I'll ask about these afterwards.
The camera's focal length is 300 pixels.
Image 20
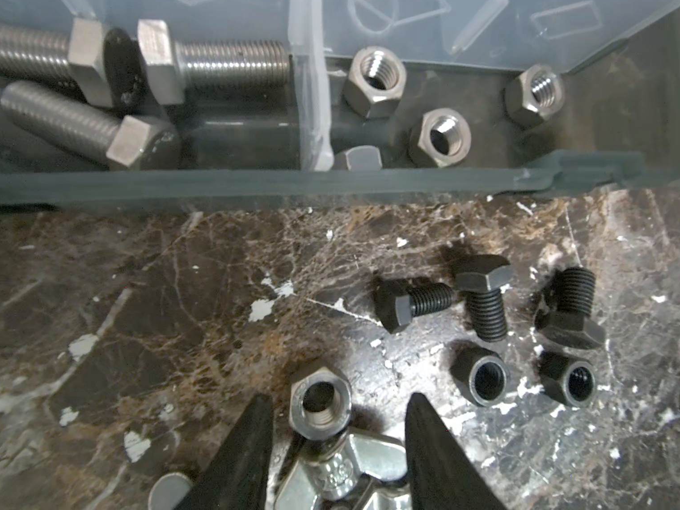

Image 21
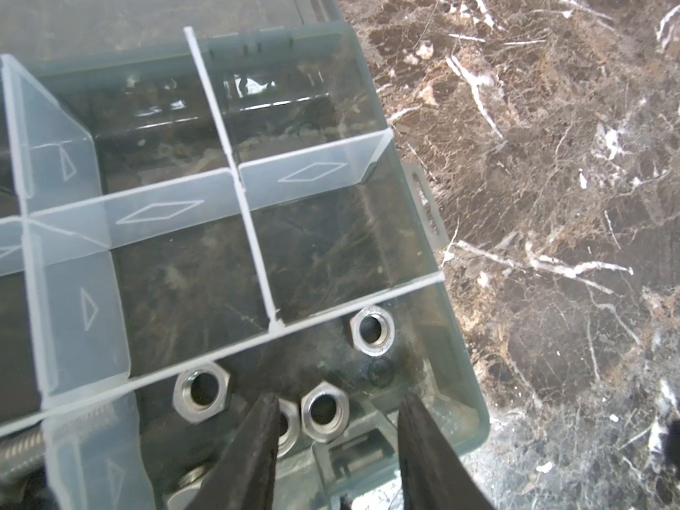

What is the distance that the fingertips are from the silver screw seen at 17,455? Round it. 5 inches
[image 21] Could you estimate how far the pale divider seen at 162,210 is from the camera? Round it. 5 inches
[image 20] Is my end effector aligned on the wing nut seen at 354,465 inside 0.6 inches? no
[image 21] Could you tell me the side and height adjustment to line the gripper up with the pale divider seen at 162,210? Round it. left 3 inches and up 1 inch
